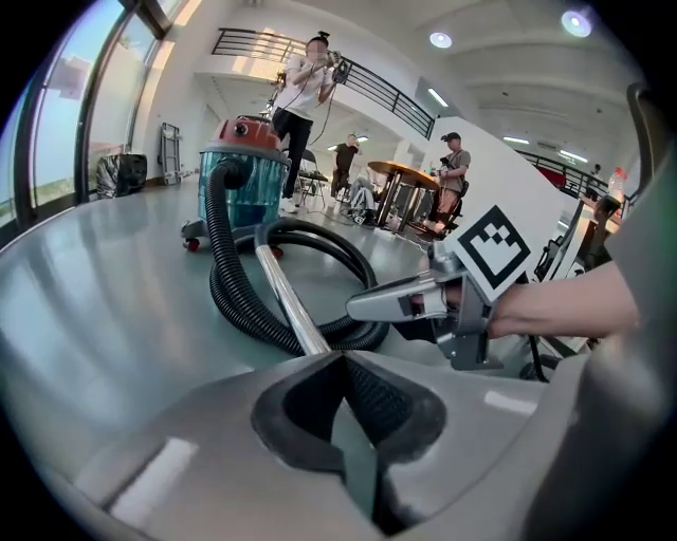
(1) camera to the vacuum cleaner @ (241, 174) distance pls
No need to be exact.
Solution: around 34 cm
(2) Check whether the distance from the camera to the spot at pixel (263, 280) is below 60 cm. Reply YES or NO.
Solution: YES
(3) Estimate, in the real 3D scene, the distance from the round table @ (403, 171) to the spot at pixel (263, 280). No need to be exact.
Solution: around 194 cm
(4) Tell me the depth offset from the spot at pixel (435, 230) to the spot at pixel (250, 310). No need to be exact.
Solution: around -193 cm
